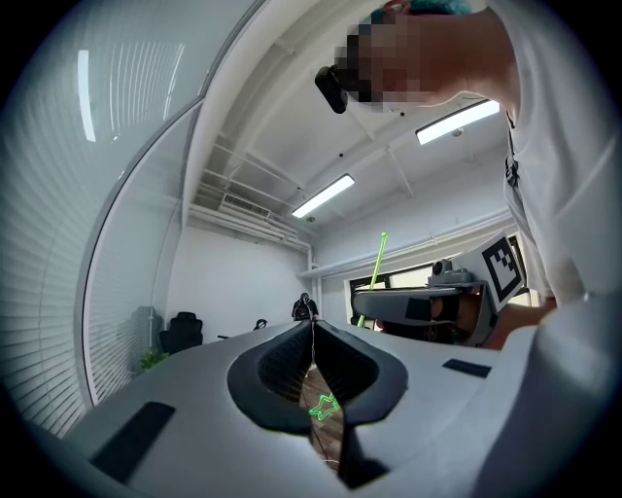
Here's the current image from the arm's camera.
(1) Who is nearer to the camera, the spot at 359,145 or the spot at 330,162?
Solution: spot at 359,145
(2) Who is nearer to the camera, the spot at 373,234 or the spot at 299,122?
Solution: spot at 299,122
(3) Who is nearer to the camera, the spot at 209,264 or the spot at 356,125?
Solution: spot at 356,125
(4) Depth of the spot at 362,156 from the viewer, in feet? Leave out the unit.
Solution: 6.3
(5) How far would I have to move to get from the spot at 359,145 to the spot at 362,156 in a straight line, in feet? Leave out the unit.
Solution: 0.7
